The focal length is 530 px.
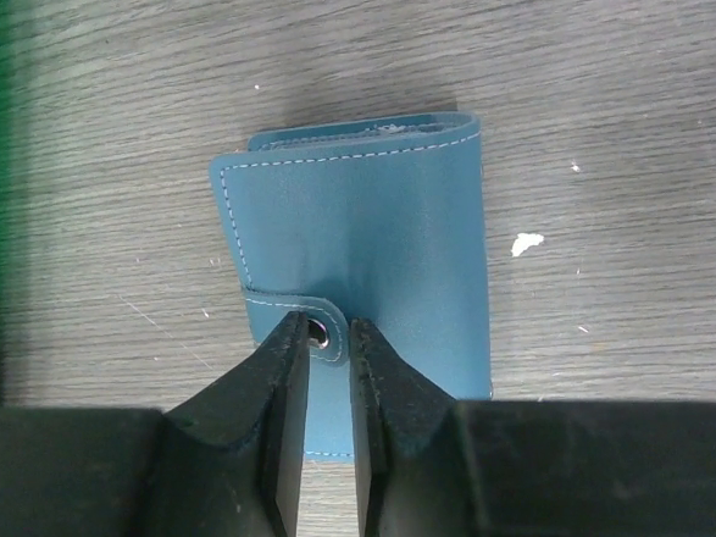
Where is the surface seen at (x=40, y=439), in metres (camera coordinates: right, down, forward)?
(-0.020, 0.011, 0.032)

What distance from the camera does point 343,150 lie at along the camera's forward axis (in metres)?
0.133

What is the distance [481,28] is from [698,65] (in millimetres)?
58

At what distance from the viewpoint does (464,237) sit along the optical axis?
0.462ft

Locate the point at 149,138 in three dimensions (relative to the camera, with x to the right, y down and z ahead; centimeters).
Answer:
(-6.9, -4.3, 17.1)

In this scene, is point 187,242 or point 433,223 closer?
point 433,223

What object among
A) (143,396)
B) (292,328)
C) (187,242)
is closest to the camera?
(292,328)

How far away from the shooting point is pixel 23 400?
0.229 meters

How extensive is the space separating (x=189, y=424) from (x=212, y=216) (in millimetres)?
115

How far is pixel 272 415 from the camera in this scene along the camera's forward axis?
8.2 centimetres

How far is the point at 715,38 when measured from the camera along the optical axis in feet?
0.462

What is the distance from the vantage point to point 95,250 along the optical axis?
7.55 inches

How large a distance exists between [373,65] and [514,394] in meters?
0.124

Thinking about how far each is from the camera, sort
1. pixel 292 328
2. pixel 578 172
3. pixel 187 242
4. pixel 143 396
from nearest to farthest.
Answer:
pixel 292 328, pixel 578 172, pixel 187 242, pixel 143 396

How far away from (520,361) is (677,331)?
51 mm

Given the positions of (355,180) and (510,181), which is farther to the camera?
(510,181)

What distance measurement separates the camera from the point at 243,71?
15.9cm

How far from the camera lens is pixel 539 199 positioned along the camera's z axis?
16.4cm

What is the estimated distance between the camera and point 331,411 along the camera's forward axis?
166 mm

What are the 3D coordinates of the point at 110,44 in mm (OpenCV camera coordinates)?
(-77, -70, 160)

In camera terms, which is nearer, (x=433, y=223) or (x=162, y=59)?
(x=433, y=223)

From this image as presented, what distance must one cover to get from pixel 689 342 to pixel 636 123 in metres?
0.076

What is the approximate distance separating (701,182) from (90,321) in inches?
8.57
